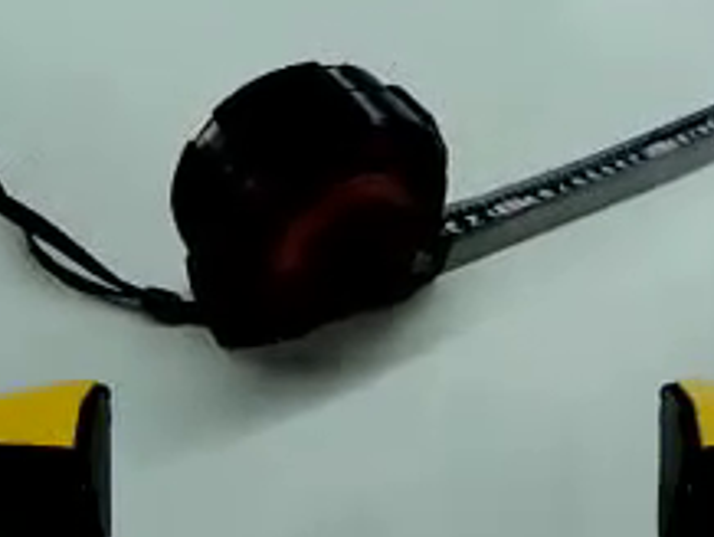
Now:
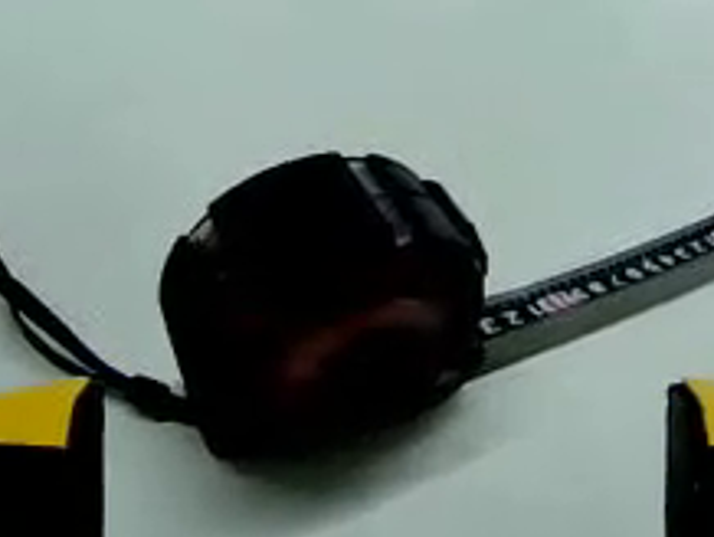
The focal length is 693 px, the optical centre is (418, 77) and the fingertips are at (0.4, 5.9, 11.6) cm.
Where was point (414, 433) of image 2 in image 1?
[394, 318]
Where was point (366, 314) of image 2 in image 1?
[347, 187]
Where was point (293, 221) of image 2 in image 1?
[284, 112]
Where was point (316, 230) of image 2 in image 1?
[303, 119]
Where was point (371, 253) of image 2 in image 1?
[350, 130]
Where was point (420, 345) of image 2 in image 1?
[396, 221]
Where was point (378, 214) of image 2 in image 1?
[354, 101]
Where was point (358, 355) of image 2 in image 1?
[342, 232]
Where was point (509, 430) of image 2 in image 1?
[478, 315]
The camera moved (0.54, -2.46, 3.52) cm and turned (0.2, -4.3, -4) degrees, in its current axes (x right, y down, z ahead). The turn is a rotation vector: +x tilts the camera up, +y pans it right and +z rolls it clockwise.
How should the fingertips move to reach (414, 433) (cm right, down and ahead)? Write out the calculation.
In image 1: (394, 318)
Lens distortion: too large to triangulate
Estimated depth ~ 19.2 cm
Right of the camera ~ -0.1 cm
Down from the camera ~ 10.9 cm
From the fingertips = (right, down, depth) - fingertips = (-0.1, 10.9, 19.2) - (0.4, 5.9, 11.6) = (-0.5, 5.0, 7.6) cm
Between the fingers? no
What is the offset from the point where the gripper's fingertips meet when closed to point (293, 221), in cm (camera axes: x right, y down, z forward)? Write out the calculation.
In image 1: (284, 112)
Lens distortion: small
Corrected for the turn = (284, 112) rotated by (-0.2, 4.3, 4) degrees = (335, 106)
Shift in y = 106 - 221 = -115 px
Pixels from centre = 106 - 77 = 29 px
Depth = (focal length * move down - pixels from centre * move ahead) / shift = (693 * (-2.46) - 29 * 3.52) / (-115) = (-1704.78 - 102.08) / (-115) = -1806.86 / (-115) = 15.7 cm
Right of the camera = (x - centre x) * depth / focal length = (293 - 418) * 15.7 / 693 = -2.8 cm
Down from the camera = (y - centre y) * depth / focal length = (221 - 77) * 15.7 / 693 = 3.3 cm
From the fingertips = (right, down, depth) - fingertips = (-2.8, 3.3, 15.7) - (0.4, 5.9, 11.6) = (-3.2, -2.6, 4.1) cm
Between the fingers? no
